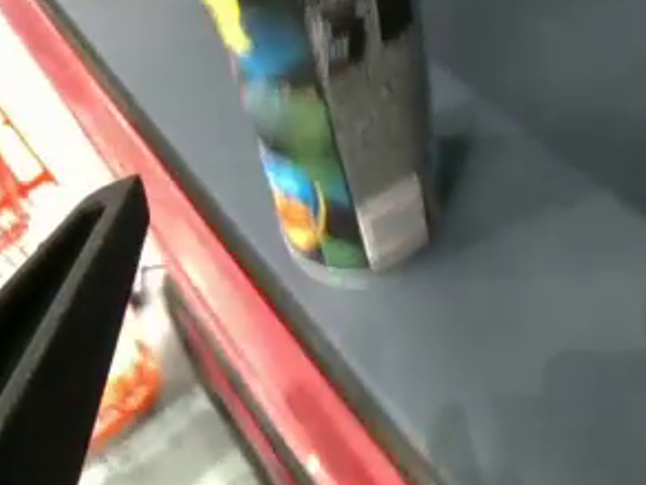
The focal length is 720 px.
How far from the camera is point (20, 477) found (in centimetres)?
8.1

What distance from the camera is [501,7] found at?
0.346 metres

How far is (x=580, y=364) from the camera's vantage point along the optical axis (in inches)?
9.10

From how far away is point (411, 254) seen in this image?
0.890 feet

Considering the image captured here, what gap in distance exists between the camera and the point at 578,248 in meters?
0.258

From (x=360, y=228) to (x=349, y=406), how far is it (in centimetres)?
6.3

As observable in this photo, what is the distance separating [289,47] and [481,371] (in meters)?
0.121

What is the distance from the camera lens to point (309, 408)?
0.897 ft

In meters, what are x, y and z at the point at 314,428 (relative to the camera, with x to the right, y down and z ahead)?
(-0.003, 0.070, 0.274)

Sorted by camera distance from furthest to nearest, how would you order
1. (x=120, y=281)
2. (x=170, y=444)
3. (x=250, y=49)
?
(x=170, y=444) > (x=250, y=49) > (x=120, y=281)

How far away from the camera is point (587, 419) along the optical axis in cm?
22.1

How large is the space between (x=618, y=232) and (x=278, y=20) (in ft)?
0.488

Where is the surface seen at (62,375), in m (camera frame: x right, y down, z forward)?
(-0.032, 0.016, 0.091)

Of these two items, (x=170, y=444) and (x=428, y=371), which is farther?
(x=170, y=444)

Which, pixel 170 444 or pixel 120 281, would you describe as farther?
pixel 170 444

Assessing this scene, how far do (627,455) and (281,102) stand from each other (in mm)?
148

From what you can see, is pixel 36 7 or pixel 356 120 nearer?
pixel 356 120

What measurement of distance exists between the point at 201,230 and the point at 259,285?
4.2 centimetres

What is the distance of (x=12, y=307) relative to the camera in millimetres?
94

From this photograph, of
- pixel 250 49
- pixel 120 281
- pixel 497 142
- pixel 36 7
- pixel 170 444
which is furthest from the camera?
pixel 170 444

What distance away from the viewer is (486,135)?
300 millimetres

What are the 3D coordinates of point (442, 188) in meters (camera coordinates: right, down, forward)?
(0.048, -0.022, 0.290)

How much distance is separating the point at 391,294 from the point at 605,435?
3.42 inches
